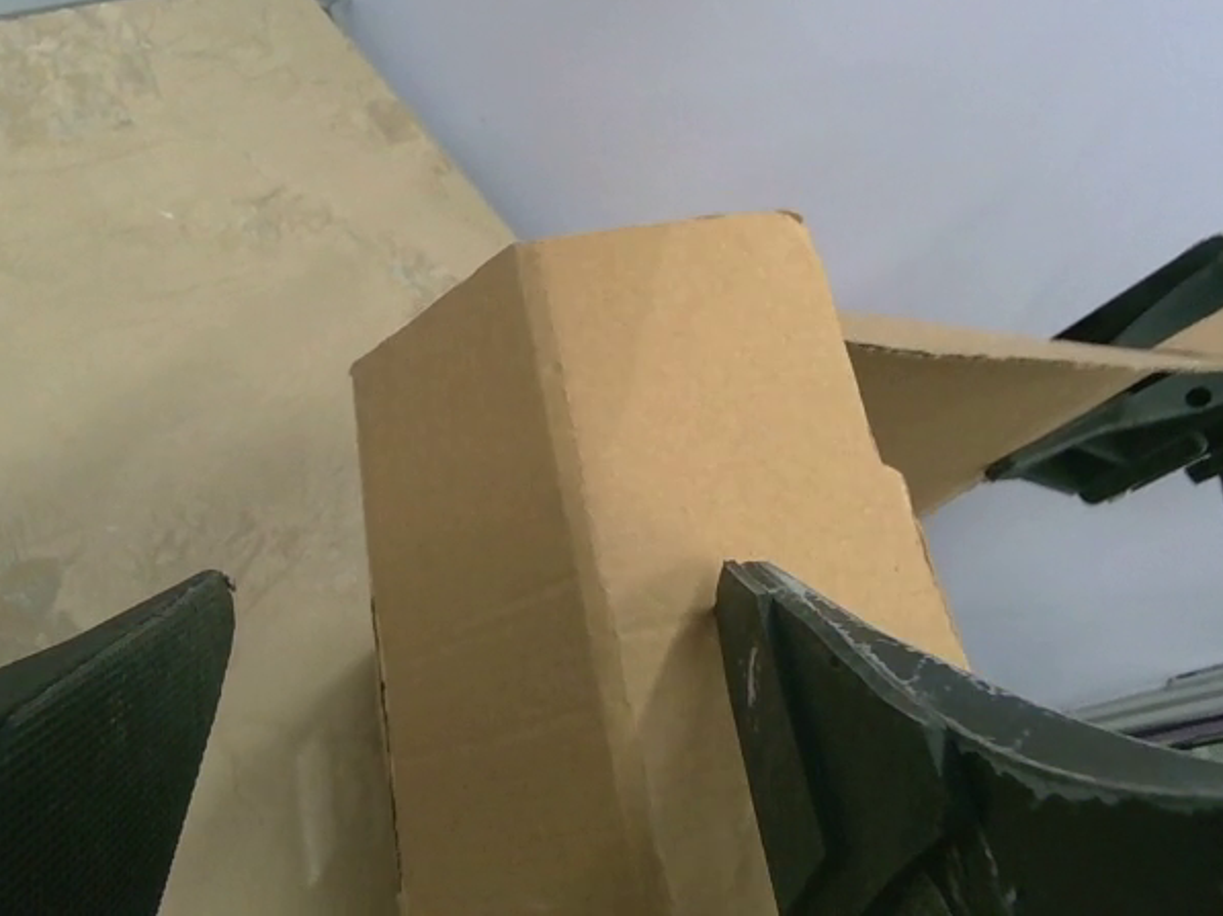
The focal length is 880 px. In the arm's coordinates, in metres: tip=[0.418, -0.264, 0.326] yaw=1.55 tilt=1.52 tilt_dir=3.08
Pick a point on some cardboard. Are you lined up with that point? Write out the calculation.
Cardboard: at (619, 435)
Going straight down, the gripper lands at: (10, 874)
Offset right in the image: about 0.018 m
Offset up in the image: about 0.029 m
Image right, in the arm's axes = (cos(yaw), sin(yaw)) = (cos(1.55), sin(1.55)) = (0.021, 1.000)
Image up, in the arm's axes = (-sin(yaw), cos(yaw)) = (-1.000, 0.021)
Move = offset right * image right + offset up * image up = 0.018 * (0.021, 1.000) + 0.029 * (-1.000, 0.021) = (-0.029, 0.019) m
Target = tip + move = (0.418, -0.264) + (-0.029, 0.019) = (0.389, -0.245) m
Distance to move = sqrt((-0.029)^2 + 0.019^2) = 0.035 m
Lined up (within 0.02 m)? 0.035 >= 0.02, so no
